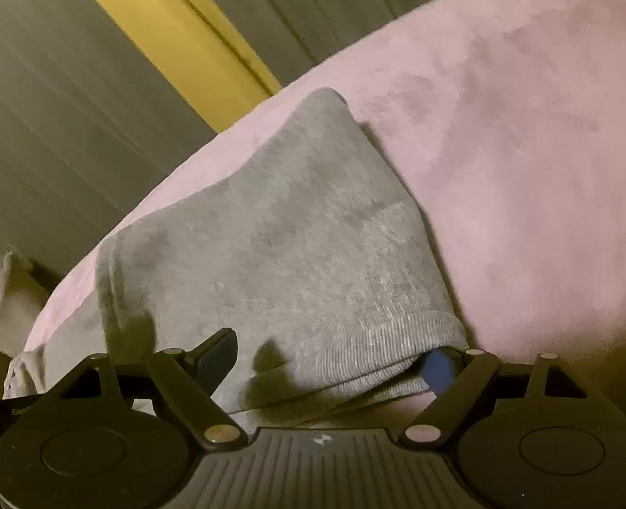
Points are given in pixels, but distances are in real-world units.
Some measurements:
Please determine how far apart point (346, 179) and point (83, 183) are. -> 140.4 centimetres
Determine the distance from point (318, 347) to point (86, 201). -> 148.3 centimetres
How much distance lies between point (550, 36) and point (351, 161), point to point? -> 25.6 centimetres
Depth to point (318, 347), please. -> 14.8 centimetres
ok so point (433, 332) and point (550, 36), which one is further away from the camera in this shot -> point (550, 36)
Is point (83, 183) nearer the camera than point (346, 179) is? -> nope
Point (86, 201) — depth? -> 122.1 centimetres
